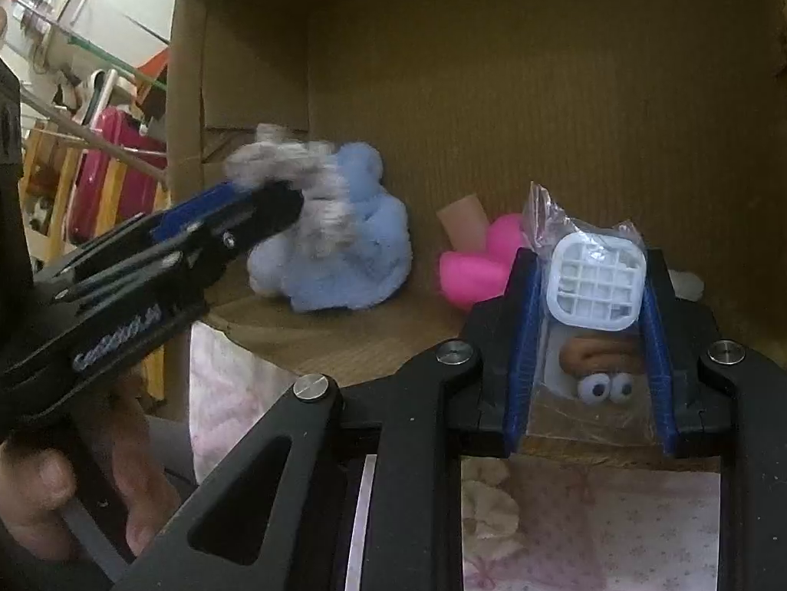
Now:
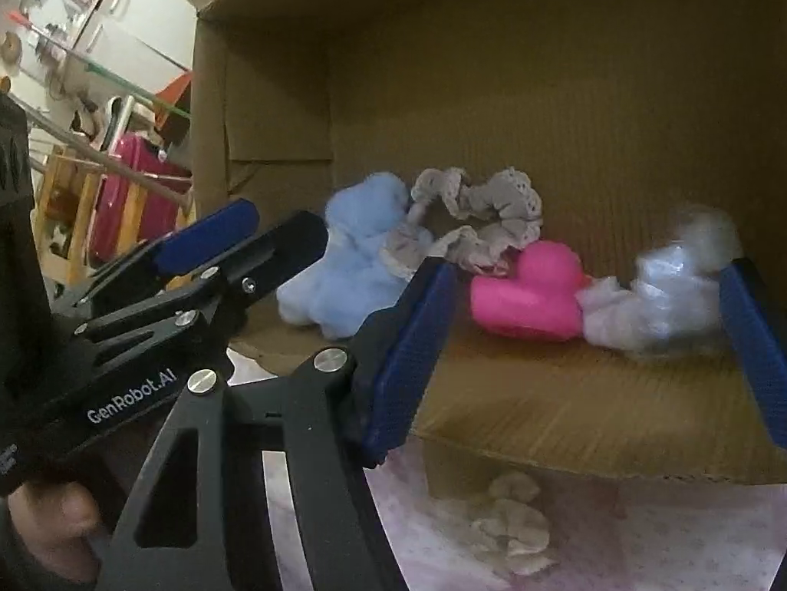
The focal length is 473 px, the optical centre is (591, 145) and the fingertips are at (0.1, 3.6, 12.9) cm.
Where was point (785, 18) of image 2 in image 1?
out of view
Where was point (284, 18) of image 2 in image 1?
out of view
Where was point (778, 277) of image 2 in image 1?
[755, 260]
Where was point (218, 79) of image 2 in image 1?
[196, 45]
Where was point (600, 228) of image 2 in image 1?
[576, 205]
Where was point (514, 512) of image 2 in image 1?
[482, 495]
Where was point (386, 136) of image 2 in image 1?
[364, 106]
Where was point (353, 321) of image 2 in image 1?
[323, 294]
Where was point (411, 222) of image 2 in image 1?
[384, 194]
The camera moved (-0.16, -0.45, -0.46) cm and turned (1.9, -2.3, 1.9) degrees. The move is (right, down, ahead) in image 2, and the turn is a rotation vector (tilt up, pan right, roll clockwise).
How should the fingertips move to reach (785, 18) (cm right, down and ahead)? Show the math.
In image 1: out of view, so can't triangulate
Depth: about 17.0 cm
Right of the camera: about 7.6 cm
Down from the camera: about -5.0 cm
From the fingertips = (right, down, depth) - fingertips = (7.6, -5.0, 17.0) - (0.1, 3.6, 12.9) = (7.5, -8.6, 4.1) cm
Between the fingers? no
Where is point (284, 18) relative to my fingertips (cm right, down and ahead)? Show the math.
In image 1: out of view, so can't triangulate
Depth: about 21.4 cm
Right of the camera: about -17.0 cm
Down from the camera: about -7.0 cm
From the fingertips = (right, down, depth) - fingertips = (-17.0, -7.0, 21.4) - (0.1, 3.6, 12.9) = (-17.1, -10.6, 8.5) cm
Between the fingers? no
